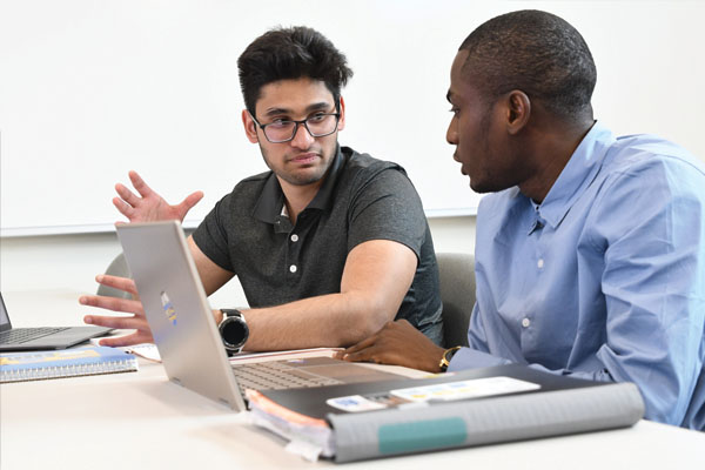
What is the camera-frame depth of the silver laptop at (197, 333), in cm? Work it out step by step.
Edge pixels: (117, 228), (340, 383)
Real size across the view: about 35.4 cm
Apparent size = sqrt((340 - 117)^2 + (383 - 228)^2) = 272 px
Focal length: about 1500 px
Depth = focal length * real size / apparent size = 1500 * 35.4 / 272 = 195.2 cm
